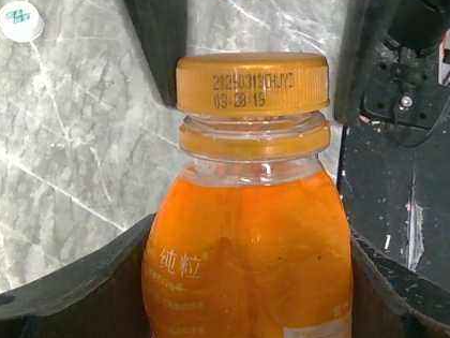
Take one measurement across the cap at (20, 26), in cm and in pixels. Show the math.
Actual span ≈ 3.2 cm
Endpoints: (20, 1), (20, 42)
Apparent span = 42 − 1 = 41 px
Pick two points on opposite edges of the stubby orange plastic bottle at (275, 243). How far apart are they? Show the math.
Actual span ≈ 5.1 cm
Endpoints: (148, 243), (348, 243)
Apparent span = 348 − 148 = 200 px
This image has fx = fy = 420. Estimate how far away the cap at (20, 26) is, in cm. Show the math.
Distance from the camera = focal length × actual span ÷ apparent span = 420 × 3.2 ÷ 41 = 32.8 cm
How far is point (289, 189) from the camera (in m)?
0.101
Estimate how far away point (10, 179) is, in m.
0.300
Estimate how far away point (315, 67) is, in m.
0.098
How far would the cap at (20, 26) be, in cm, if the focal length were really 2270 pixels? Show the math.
Distance from the camera = focal length × actual span ÷ apparent span = 2270 × 3.2 ÷ 41 = 177.2 cm
